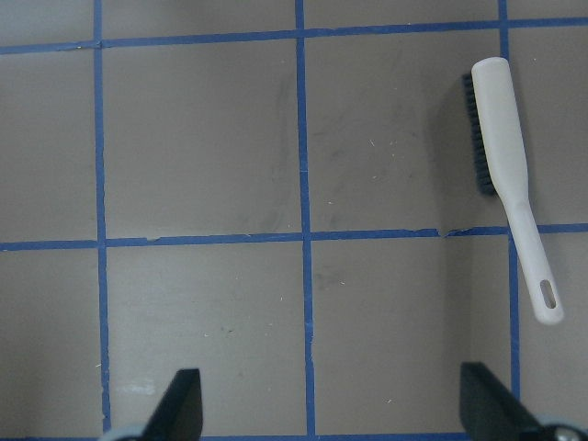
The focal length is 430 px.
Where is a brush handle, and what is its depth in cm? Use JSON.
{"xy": [539, 280], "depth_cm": 40.9}
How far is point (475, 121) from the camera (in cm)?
48.7
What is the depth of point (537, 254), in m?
0.42
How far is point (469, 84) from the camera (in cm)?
48.7
